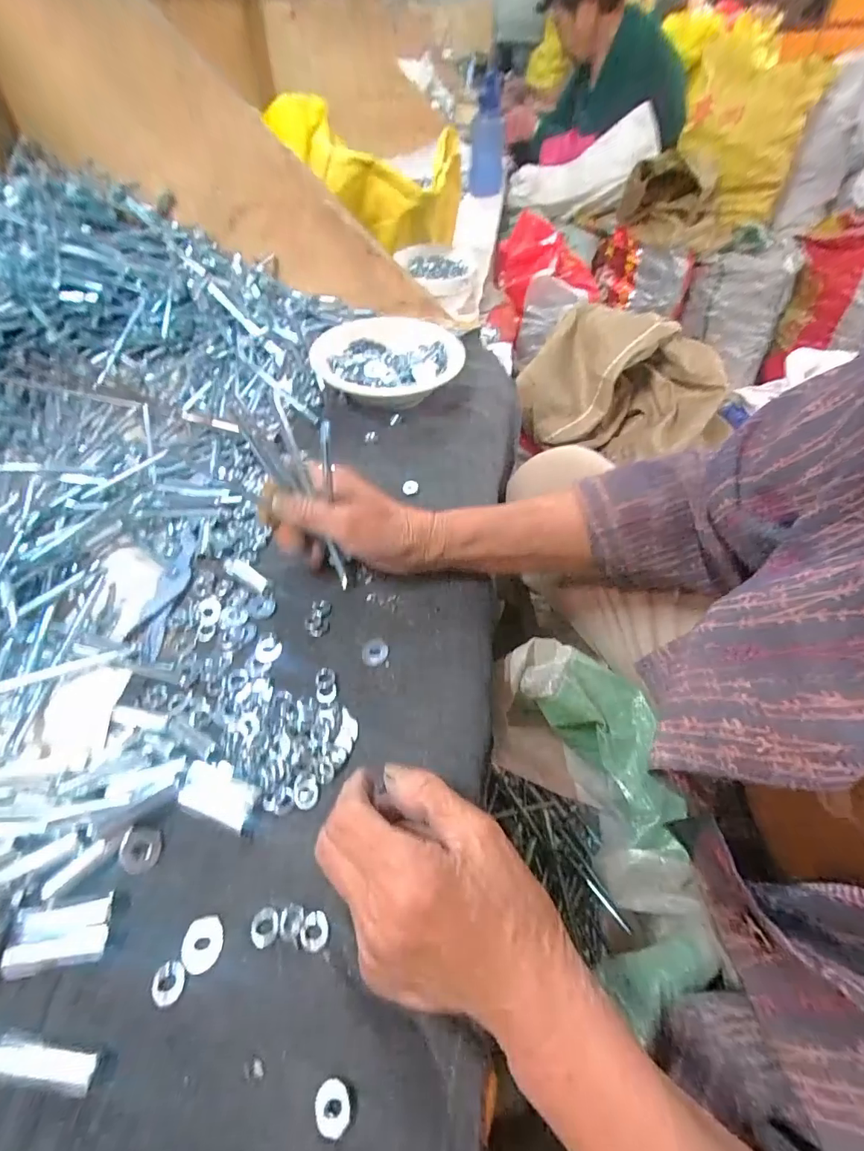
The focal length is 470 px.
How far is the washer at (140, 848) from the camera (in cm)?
25.0
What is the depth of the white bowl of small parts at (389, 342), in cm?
54.7
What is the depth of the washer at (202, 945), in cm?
22.6
